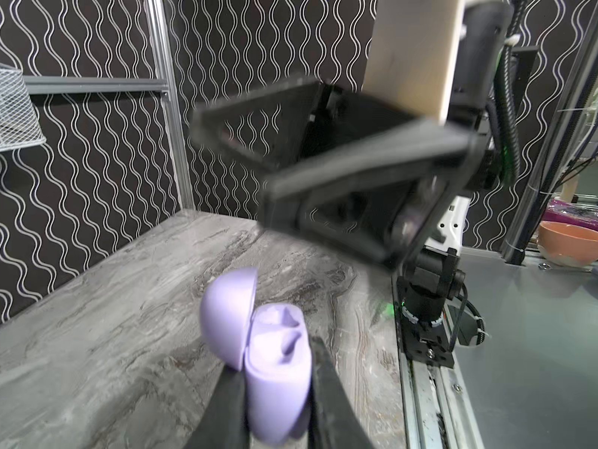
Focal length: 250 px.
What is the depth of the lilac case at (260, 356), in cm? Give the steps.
Actual span: about 2.3 cm
Endpoints: (235, 369), (307, 332)
Apparent span = sqrt((307 - 235)^2 + (369 - 332)^2) = 81 px
Distance from the camera = focal length * actual span / apparent span = 250 * 2.3 / 81 = 7.1 cm
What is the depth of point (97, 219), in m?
0.671
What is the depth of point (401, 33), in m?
0.118
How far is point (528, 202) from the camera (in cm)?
58.3
